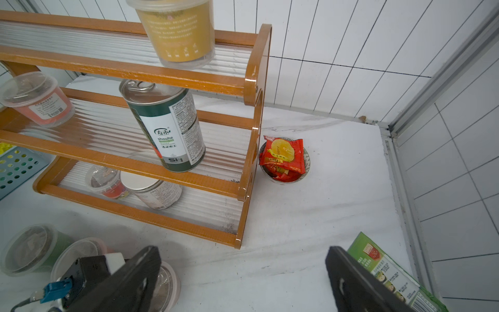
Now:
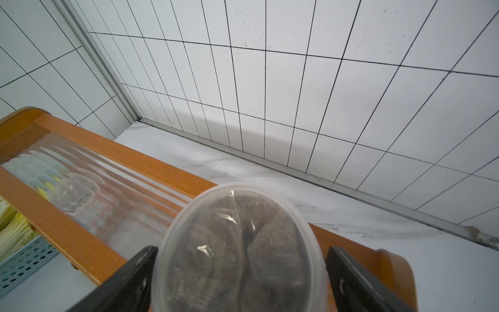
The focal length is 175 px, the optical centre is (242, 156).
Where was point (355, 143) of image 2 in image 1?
[282, 57]
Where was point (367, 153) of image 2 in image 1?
[291, 65]
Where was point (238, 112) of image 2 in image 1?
hidden
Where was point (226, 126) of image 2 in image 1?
hidden
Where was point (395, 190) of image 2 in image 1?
[314, 96]
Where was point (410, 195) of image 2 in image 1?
[323, 98]
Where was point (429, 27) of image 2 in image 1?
out of view
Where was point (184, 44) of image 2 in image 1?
out of view
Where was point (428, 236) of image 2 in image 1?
[335, 125]
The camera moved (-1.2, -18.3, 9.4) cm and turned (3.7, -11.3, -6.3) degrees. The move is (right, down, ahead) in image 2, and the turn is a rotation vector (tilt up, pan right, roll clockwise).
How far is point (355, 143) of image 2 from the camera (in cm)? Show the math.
In image 1: (282, 57)
Lens distortion: small, but non-square pixels can throw off triangulation
Depth ≈ 37.6 cm
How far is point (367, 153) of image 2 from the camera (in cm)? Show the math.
In image 1: (291, 65)
Lens distortion: small, but non-square pixels can throw off triangulation
Depth ≈ 37.6 cm
